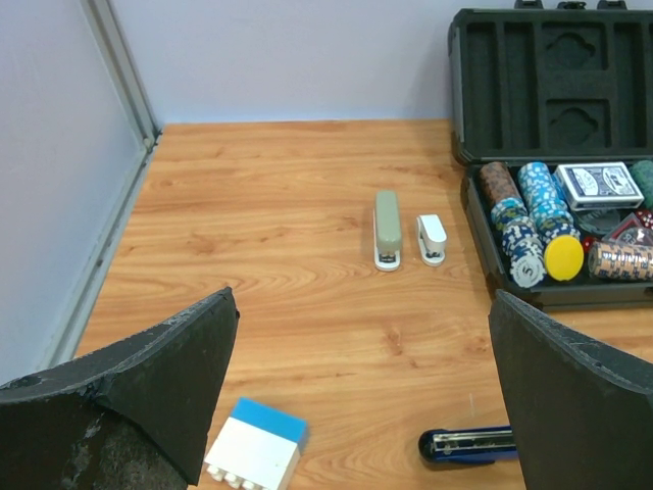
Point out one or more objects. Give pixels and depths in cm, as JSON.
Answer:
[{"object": "white stapler", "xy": [431, 238], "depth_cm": 49.3}, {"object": "grey-olive stapler", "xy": [388, 230], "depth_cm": 49.1}]

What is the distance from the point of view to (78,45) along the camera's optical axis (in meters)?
0.594

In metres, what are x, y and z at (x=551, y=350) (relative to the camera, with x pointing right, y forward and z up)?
(0.052, 0.096, -0.024)

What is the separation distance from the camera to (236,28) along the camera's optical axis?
644 mm

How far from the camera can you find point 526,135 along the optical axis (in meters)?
0.578

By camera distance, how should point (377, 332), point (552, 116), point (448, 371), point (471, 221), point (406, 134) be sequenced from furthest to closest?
1. point (406, 134)
2. point (552, 116)
3. point (471, 221)
4. point (377, 332)
5. point (448, 371)

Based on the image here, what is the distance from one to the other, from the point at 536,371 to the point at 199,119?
0.732 meters

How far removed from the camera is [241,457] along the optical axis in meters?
0.351

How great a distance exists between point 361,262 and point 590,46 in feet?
1.459

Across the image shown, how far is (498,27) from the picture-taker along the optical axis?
1.885 ft

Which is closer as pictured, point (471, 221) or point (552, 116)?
point (471, 221)

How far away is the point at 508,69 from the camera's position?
583 millimetres

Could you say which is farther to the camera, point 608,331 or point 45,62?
point 45,62

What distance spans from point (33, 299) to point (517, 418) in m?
0.527

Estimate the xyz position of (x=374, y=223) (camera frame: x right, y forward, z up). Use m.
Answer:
(0.063, 0.567, 0.028)

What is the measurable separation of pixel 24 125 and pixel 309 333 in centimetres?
37.5

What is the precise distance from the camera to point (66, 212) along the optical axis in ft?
1.836

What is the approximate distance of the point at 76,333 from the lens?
0.487 metres
